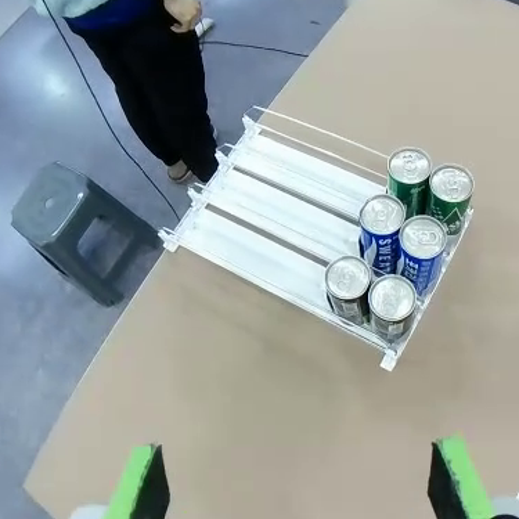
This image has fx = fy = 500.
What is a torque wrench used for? Tightening bolts to a set torque
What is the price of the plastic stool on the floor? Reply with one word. Unknown
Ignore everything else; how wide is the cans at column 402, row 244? 4.4 cm
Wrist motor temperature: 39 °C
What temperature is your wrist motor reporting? My wrist motor is reporting 39 °C.
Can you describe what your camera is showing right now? A white rack with drink cans in its lanes sits on a tan table, with a gray stool and a person in dark pants beside it and two green-and-black gripper fingers at the bottom edge.
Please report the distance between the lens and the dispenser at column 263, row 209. 72.1 cm
